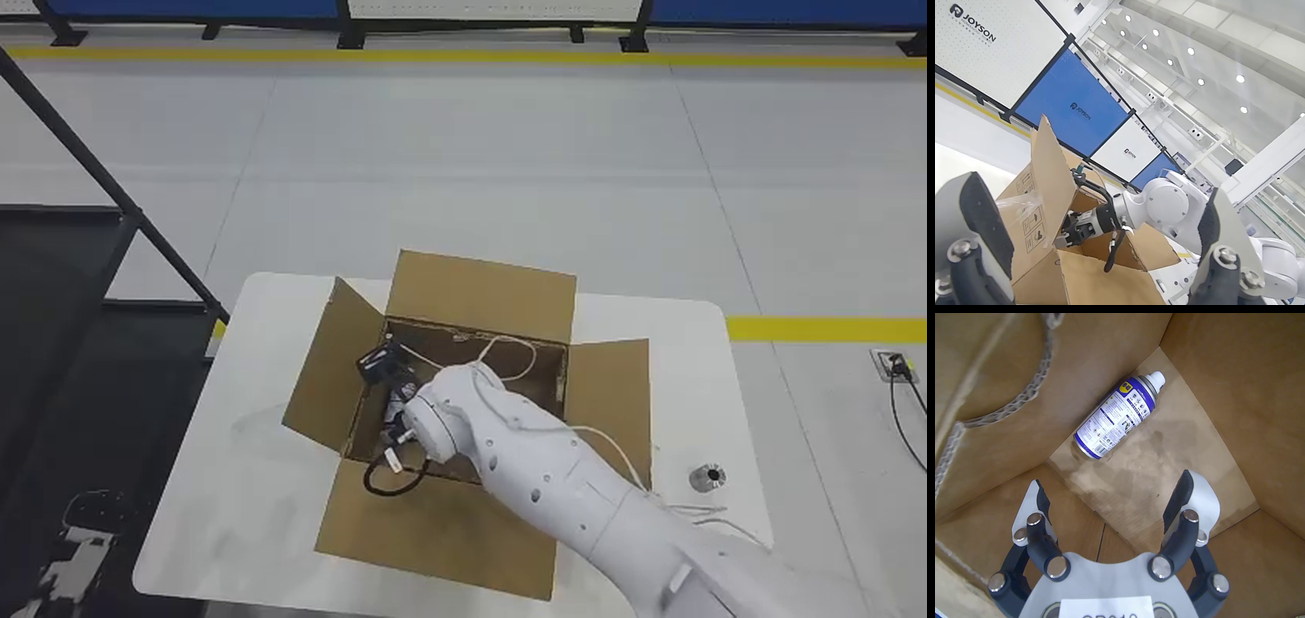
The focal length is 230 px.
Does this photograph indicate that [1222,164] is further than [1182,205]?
Yes

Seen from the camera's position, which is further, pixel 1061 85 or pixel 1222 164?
pixel 1222 164

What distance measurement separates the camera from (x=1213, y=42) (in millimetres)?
8416

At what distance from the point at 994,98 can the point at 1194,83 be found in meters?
8.057

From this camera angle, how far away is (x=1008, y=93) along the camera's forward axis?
2505 mm

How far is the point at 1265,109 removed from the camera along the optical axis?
26.051 feet

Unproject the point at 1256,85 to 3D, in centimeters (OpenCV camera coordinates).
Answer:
(443.1, -217.6, 810.7)

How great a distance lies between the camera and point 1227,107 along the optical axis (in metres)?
8.668

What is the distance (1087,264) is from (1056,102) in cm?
271.6

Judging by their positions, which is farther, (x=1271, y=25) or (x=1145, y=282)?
(x=1271, y=25)

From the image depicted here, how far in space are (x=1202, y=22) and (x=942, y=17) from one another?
26.067ft

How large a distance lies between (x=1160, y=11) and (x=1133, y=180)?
6913 millimetres

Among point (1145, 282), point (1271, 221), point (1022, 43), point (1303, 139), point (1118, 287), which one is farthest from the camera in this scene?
point (1271, 221)

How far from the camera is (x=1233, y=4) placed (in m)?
7.392

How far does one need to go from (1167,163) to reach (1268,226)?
18.376ft

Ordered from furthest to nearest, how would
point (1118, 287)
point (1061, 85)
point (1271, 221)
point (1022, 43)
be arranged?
1. point (1271, 221)
2. point (1061, 85)
3. point (1022, 43)
4. point (1118, 287)

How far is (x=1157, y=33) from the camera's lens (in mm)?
9046

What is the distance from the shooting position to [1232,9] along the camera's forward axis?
7.565 meters

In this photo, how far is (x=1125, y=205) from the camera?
0.431 m

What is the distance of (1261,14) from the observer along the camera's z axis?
7.091m

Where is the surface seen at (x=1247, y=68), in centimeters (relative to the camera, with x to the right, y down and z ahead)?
(417.6, -273.6, 819.8)

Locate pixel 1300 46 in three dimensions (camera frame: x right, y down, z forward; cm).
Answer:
(511.9, -301.5, 702.4)

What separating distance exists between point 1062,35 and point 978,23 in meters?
0.779
